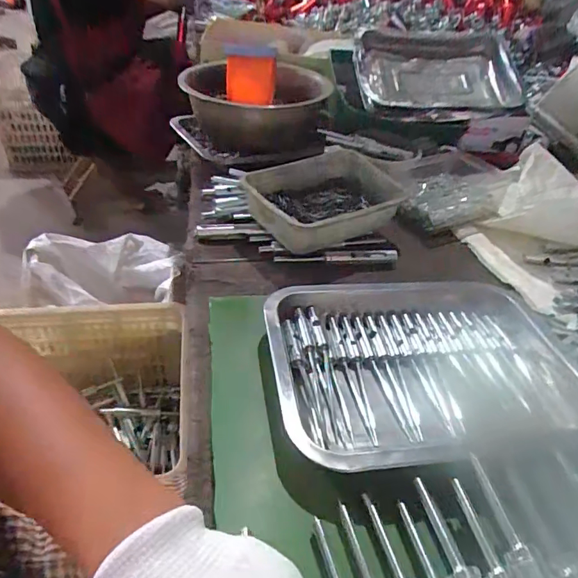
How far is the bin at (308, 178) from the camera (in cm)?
56.6
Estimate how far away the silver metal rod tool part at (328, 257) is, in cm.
53.3
